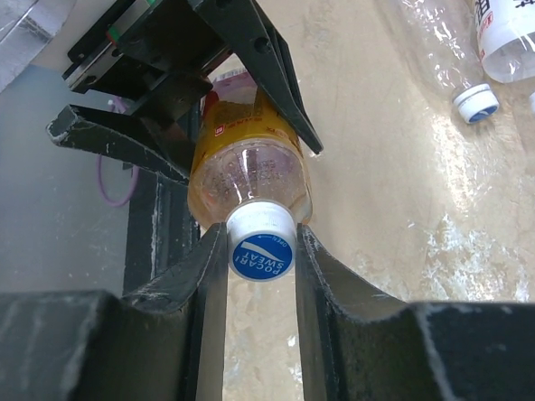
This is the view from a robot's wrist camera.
1. How far ahead of the fingertips, along the approach axis, is the bottle at <431, 17> in cm? Tell me briefly.
Roughly 25.5 centimetres.
2. How far are the tips of the gripper jaws from the white cap at <262, 238> in cm? Tell me briefly.
Approximately 1.1 centimetres.
3. Where is the bottle at <431, 17> left-right relative to the gripper fingers, and how far in cm? Tell me briefly.
Best guess: 15.6 centimetres to the right.
